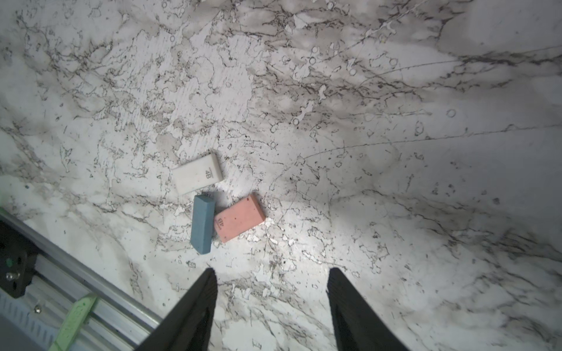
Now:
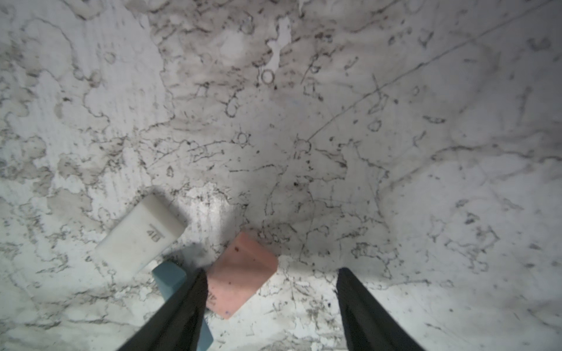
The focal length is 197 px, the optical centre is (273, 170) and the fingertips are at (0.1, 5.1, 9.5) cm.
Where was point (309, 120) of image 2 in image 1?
[308, 149]
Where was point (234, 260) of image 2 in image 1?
[243, 205]
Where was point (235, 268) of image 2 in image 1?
[241, 211]
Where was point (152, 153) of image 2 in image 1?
[225, 133]
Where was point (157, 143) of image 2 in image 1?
[230, 130]
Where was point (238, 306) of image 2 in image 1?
[233, 236]
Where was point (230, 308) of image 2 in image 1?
[228, 235]
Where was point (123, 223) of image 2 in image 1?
[191, 163]
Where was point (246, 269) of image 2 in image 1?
[247, 213]
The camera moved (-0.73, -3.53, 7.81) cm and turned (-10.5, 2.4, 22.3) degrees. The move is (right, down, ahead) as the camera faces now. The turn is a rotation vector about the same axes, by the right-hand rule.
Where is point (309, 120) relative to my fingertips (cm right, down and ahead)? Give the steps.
Match in image 1: (308, 149)
Lens distortion: small
Without the rotation = (308, 149) rotated by (10.5, -2.4, -22.3) degrees = (283, 102)
Shift in x = 283 − 309 = -26 px
Pixels from centre = 283 − 273 = 10 px
Depth = (focal length × move right − pixels from centre × move ahead) ÷ shift = (197 × (-0.73) − 10 × 7.81) ÷ (-26) = (-143.81 − 78.1) ÷ (-26) = -221.91 ÷ (-26) = 8.5 cm
Right of the camera ≈ 1.6 cm
Down from the camera ≈ -2.0 cm
Offset = (right, down, depth) − fingertips = (1.6, -2.0, 8.5) − (0.1, 5.1, 9.5) = (1.5, -7.1, -1.0) cm
If I closed now, would that point be between the fingertips? no
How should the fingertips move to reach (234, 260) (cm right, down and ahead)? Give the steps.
Match in image 1: (243, 205)
Lens distortion: small
Without the rotation = (243, 205) rotated by (10.5, -2.4, -22.3) degrees = (244, 180)
Shift in y = 180 − 260 = -80 px
Pixels from centre = 180 − 170 = 10 px
Depth = (focal length × move down − pixels from centre × move ahead) ÷ shift = (197 × (-3.53) − 10 × 7.81) ÷ (-80) = (-695.41 − 78.1) ÷ (-80) = -773.51 ÷ (-80) = 9.7 cm
Right of the camera ≈ -2.0 cm
Down from the camera ≈ 4.1 cm
Offset = (right, down, depth) − fingertips = (-2.0, 4.1, 9.7) − (0.1, 5.1, 9.5) = (-2.1, -1.0, 0.2) cm
If I closed now, would that point be between the fingertips? maybe
